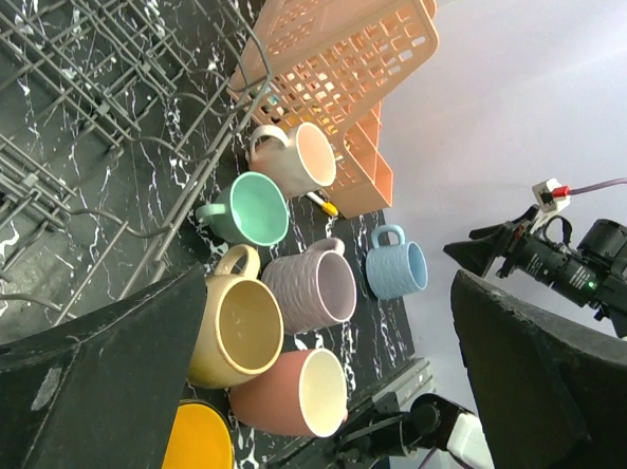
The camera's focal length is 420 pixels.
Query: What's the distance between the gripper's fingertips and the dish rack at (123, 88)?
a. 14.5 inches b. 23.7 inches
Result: a.
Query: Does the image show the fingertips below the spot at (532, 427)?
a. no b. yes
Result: a.
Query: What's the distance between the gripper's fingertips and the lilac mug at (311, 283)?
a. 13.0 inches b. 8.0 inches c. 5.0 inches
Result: a.
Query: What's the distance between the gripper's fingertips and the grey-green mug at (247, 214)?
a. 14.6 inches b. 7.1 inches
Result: a.
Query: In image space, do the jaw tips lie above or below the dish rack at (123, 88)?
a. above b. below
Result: b.
